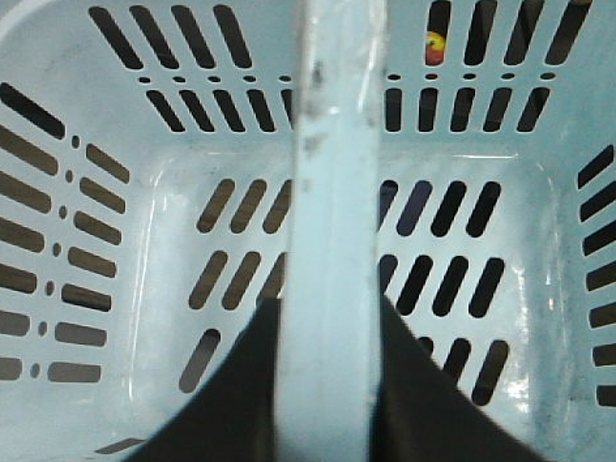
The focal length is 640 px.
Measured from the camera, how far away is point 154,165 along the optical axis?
35.4 centimetres

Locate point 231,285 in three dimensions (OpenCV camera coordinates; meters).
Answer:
(-0.040, 0.028, 0.343)

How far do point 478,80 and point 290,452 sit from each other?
9.25 inches

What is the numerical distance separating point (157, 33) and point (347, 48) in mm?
194

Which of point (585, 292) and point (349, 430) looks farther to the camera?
point (585, 292)

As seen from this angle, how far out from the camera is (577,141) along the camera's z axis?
0.977ft

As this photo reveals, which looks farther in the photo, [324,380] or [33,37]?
[33,37]

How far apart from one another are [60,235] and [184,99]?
0.086 meters

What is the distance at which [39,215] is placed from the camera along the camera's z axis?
10.73 inches

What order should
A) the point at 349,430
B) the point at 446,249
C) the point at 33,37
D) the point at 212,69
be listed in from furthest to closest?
the point at 446,249
the point at 212,69
the point at 33,37
the point at 349,430

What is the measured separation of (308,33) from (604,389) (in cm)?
24.9

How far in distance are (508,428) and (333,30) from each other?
0.257 metres

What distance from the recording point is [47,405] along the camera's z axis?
0.275 meters

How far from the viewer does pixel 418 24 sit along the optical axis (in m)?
0.244

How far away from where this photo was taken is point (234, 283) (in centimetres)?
34.3

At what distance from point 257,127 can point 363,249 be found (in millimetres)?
253

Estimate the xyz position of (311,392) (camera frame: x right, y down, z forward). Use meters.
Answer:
(0.000, 0.020, 0.084)

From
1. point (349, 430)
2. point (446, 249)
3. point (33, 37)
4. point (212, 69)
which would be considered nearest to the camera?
point (349, 430)

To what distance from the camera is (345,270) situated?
91 mm

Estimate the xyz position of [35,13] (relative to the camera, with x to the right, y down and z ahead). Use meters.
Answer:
(-0.101, -0.081, 0.237)

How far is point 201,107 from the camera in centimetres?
32.8

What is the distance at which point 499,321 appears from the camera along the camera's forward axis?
1.048ft

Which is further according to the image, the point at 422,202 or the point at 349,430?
the point at 422,202
